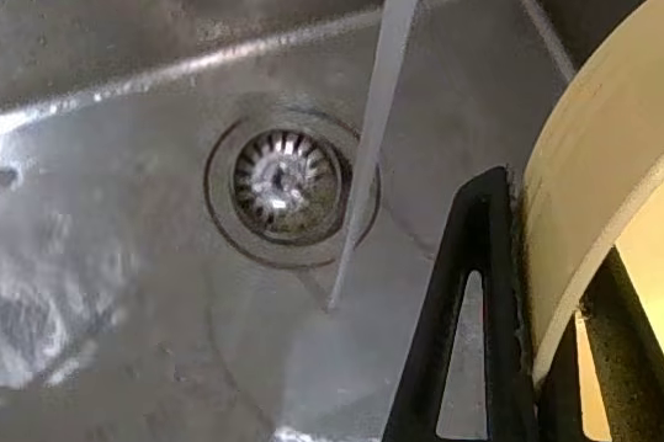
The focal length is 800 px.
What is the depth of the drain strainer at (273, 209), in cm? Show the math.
True size: about 11.1 cm
Opposite edges: (267, 264), (286, 109)
Size in the image = sqrt((286 - 267)^2 + (264 - 109)^2) = 156 px
Distance = focal length * true size / size in the image = 800 * 11.1 / 156 = 56.9 cm
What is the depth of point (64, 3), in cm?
44.4
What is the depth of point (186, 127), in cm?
54.0
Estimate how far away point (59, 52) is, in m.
0.481
